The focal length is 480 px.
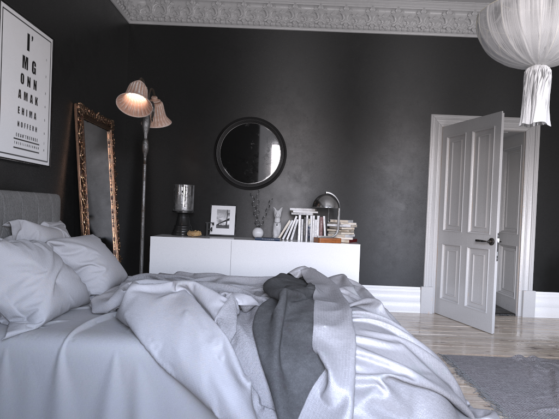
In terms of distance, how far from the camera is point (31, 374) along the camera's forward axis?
2.32 meters

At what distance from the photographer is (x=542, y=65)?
3122 mm

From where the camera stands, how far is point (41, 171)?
4.03 metres

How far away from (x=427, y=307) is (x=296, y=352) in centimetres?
431

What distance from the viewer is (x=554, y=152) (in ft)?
20.2

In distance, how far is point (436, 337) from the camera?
16.2 ft

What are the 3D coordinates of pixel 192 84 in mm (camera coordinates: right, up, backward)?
(-1097, 1705, -6139)

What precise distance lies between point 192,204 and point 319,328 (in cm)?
387

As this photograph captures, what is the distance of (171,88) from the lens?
6.14 metres

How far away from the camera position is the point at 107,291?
3.27 m

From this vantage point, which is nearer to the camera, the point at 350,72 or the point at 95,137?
the point at 95,137

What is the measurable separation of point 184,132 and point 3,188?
115 inches

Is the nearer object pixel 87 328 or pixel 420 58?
pixel 87 328

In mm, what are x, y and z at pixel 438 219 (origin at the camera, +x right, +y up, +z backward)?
(2031, 2, -6179)

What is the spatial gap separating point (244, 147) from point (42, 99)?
8.75 ft

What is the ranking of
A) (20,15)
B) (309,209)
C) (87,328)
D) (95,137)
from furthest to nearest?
(309,209) → (95,137) → (20,15) → (87,328)

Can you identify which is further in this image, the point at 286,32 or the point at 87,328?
the point at 286,32

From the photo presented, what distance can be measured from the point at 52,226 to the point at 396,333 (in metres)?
2.73

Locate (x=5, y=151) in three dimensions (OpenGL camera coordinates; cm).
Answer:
(-192, 47, -340)

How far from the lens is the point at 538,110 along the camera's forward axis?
10.2ft

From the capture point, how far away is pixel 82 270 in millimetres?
3315

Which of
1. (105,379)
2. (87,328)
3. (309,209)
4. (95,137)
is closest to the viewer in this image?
(105,379)

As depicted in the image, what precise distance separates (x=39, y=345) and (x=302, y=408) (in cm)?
130
